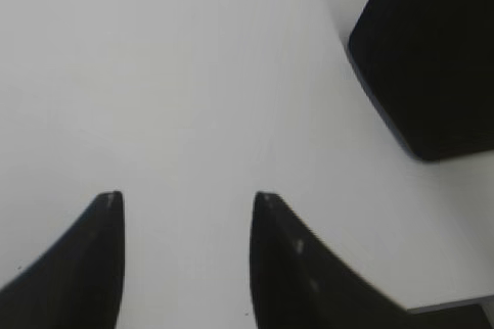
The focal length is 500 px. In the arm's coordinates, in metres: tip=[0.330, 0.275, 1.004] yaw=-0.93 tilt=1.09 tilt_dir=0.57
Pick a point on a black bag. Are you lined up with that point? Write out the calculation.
Black bag: pixel (444, 40)
Going straight down, the gripper lands: below the picture
Error right in the picture ~ 0.205 m
Error up in the picture ~ 0.223 m
Picture right, in the arm's axes = (cos(yaw), sin(yaw)) = (cos(-0.93), sin(-0.93)) = (0.598, -0.802)
Picture up, in the arm's axes = (-sin(yaw), cos(yaw)) = (0.802, 0.598)
Move = error right * picture right + error up * picture up = 0.205 * (0.598, -0.802) + 0.223 * (0.802, 0.598) = (0.301, -0.031) m
Goal = tip + move = (0.330, 0.275) + (0.301, -0.031) = (0.631, 0.244) m
Distance to move = sqrt(0.301**2 + (-0.031)**2) = 0.303 m
Lined up (within 0.02 m)? 0.303 >= 0.02, so no
